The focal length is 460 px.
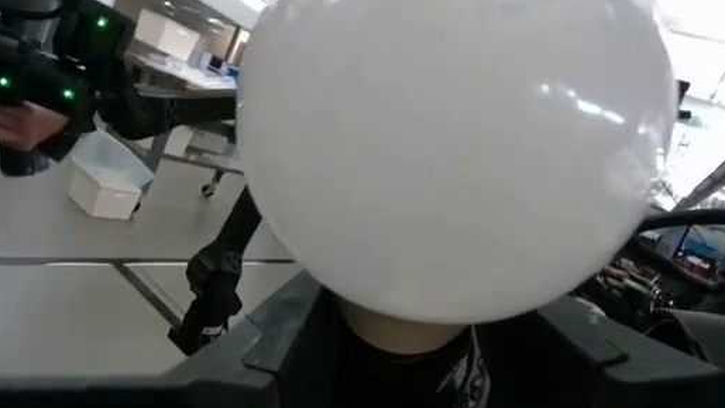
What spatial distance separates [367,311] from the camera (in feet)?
0.256

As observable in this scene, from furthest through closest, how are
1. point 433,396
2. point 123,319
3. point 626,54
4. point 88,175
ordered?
point 88,175 → point 123,319 → point 433,396 → point 626,54

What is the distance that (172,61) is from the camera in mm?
3172

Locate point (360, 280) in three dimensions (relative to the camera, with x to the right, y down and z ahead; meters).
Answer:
(0.000, 0.011, 0.068)

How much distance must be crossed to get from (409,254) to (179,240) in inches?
117.15

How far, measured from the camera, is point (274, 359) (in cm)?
6.2

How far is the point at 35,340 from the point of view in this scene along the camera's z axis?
61.82 inches

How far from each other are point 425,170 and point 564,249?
23mm

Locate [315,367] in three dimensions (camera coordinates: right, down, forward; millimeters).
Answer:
(-8, 29, 80)

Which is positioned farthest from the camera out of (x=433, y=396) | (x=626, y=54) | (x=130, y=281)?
(x=130, y=281)

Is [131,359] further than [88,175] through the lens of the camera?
No

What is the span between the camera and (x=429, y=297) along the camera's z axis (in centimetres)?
6.7

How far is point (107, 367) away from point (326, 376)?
184.5 centimetres

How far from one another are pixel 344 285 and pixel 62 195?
319.9 cm

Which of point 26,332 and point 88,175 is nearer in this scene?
point 26,332

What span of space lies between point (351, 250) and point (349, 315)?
0.020 meters

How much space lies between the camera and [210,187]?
3.937m

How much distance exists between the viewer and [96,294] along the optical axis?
196.5 centimetres

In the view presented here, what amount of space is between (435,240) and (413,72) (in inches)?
0.90

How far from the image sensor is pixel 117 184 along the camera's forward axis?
269.4cm

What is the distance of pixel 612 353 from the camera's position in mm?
63

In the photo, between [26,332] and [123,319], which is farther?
[123,319]

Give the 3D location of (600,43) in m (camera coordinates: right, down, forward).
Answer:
(0.031, -0.021, 0.059)
